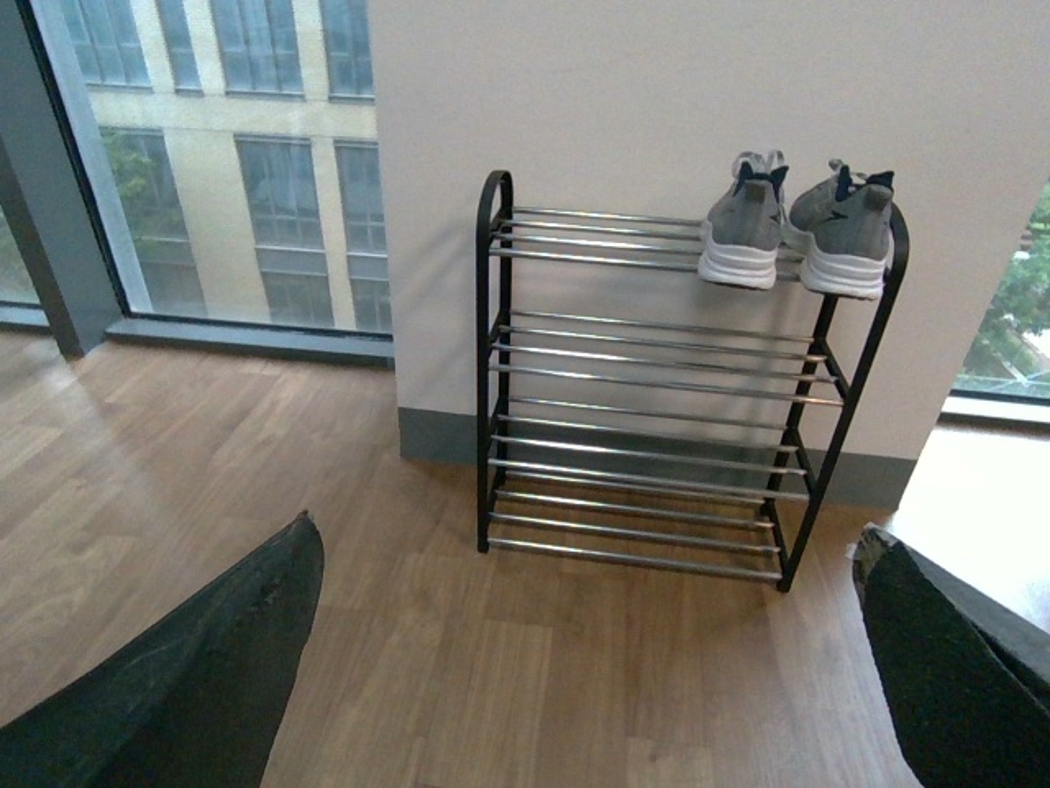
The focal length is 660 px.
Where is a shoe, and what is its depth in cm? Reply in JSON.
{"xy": [742, 225], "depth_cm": 64.6}
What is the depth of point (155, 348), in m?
1.439
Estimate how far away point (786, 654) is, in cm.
82.0
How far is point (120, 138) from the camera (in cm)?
126.9
